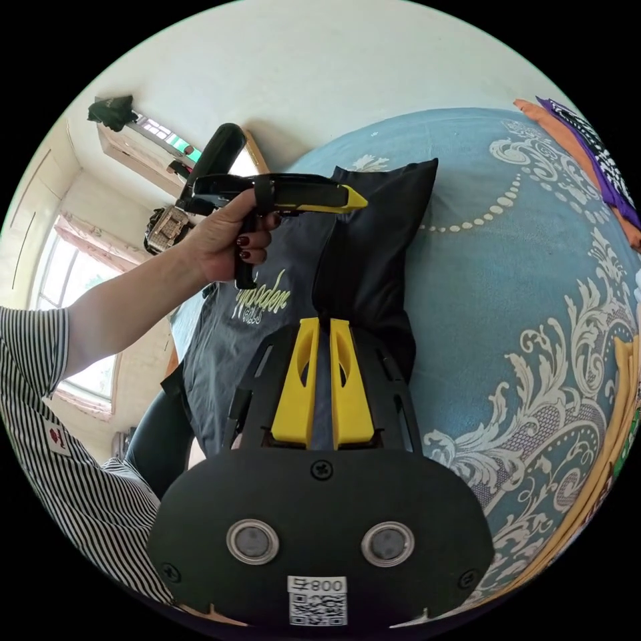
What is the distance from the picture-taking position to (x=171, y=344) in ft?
8.882

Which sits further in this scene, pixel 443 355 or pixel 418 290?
pixel 418 290

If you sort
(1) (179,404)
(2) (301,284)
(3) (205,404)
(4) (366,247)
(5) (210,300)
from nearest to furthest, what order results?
(4) (366,247), (2) (301,284), (3) (205,404), (1) (179,404), (5) (210,300)

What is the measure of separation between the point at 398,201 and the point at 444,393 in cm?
22.3

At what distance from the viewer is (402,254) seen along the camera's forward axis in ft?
0.596

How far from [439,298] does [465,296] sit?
0.081ft

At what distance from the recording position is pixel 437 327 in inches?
5.80

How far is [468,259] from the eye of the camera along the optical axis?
0.145 metres

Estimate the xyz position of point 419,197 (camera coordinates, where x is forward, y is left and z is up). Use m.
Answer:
(0.183, -0.120, 0.158)

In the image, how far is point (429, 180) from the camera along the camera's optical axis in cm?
18.0

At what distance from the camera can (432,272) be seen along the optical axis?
167mm

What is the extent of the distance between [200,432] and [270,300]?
318 millimetres

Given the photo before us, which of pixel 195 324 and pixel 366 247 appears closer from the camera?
pixel 366 247

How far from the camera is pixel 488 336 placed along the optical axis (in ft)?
0.382

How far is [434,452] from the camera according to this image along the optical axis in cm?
11.0

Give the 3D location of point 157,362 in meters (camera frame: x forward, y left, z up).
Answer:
(2.598, 3.042, -0.698)

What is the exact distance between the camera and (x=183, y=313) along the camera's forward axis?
832 millimetres

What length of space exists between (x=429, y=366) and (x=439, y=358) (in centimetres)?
1.0

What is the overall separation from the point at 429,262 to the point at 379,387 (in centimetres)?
15.9

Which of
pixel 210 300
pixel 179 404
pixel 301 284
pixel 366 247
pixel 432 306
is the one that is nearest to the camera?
pixel 432 306

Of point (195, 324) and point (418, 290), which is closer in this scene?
point (418, 290)

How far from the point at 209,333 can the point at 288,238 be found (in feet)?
1.085

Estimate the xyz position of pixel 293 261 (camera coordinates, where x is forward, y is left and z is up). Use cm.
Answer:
(32.3, 5.4, 11.4)
